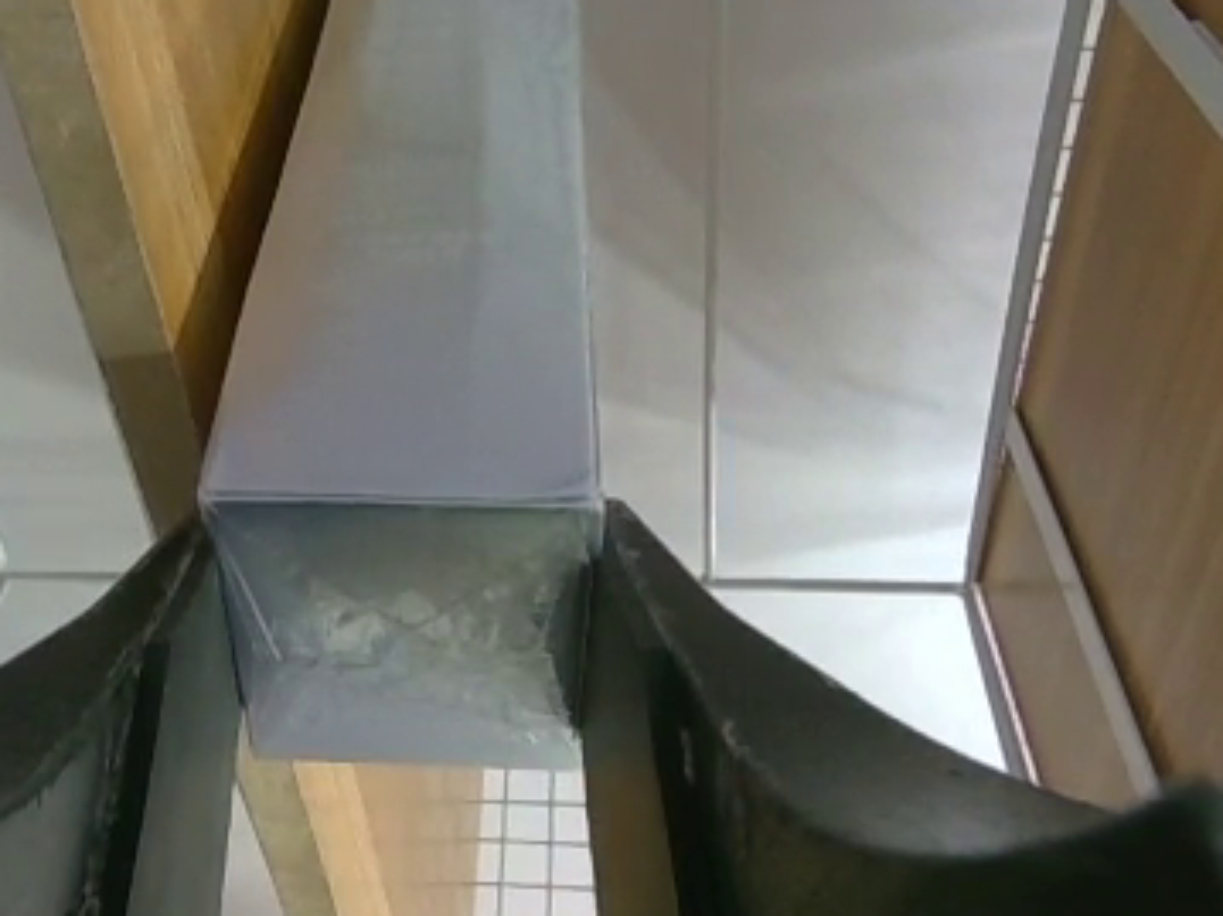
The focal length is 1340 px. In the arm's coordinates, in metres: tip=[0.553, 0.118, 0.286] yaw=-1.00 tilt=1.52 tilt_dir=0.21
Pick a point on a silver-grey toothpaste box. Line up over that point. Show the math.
Silver-grey toothpaste box: pixel (427, 332)
Where the gripper would land: left of the image
Offset right in the image ≈ -0.014 m, ignoring height (the point only appears right of the landing spot because of the viewpoint)
Offset up in the image ≈ 0.019 m
Image right, in the arm's axes = (cos(yaw), sin(yaw)) = (cos(-1.00), sin(-1.00)) = (0.540, -0.841)
Image up, in the arm's axes = (-sin(yaw), cos(yaw)) = (0.841, 0.540)
Move = offset right × image right + offset up × image up = -0.014 × (0.540, -0.841) + 0.019 × (0.841, 0.540) = (0.008, 0.022) m
New position = tip + move = (0.553, 0.118) + (0.008, 0.022) = (0.561, 0.140) m
Length of the move = √(0.008² + 0.022²) = 0.023 m
Lined up to begin with (within 0.02 m)? 0.023 ≥ 0.02, so no
